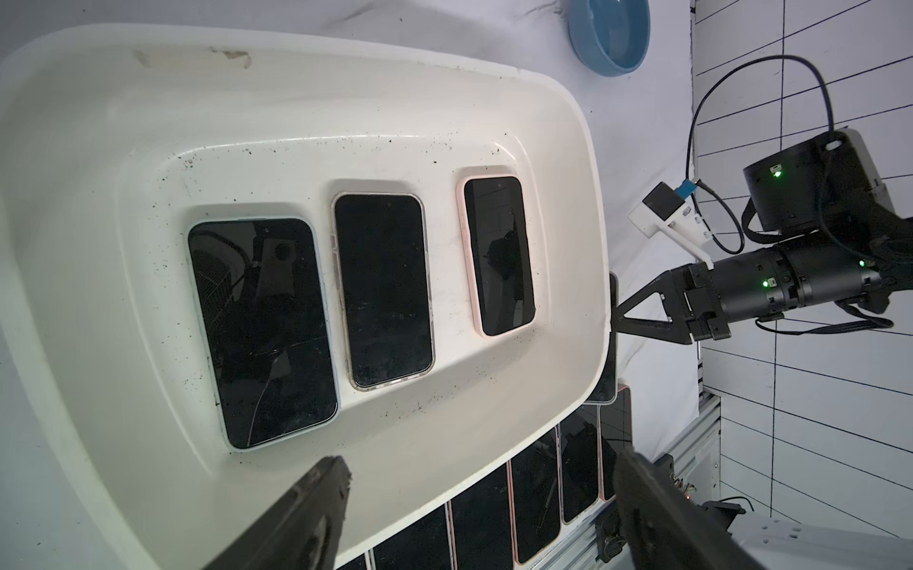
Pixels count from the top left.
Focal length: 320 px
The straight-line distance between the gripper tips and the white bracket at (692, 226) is 30.1 cm.
